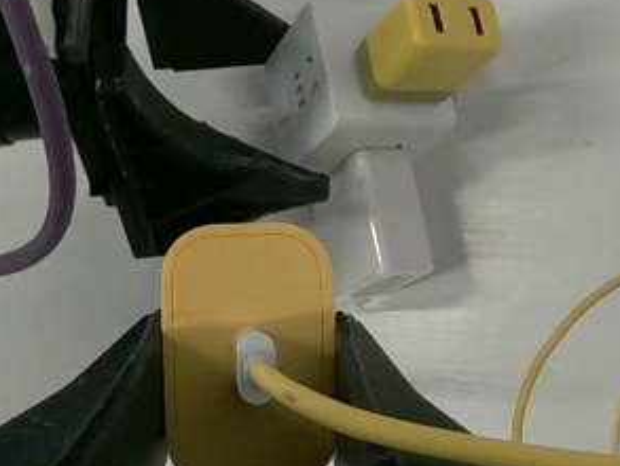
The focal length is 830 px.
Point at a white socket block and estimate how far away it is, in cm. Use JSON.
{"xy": [329, 121], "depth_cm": 33.7}
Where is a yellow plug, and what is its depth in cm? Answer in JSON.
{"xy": [441, 37], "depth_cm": 30.2}
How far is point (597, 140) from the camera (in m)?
0.367
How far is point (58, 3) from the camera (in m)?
0.297
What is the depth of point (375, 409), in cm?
10.2
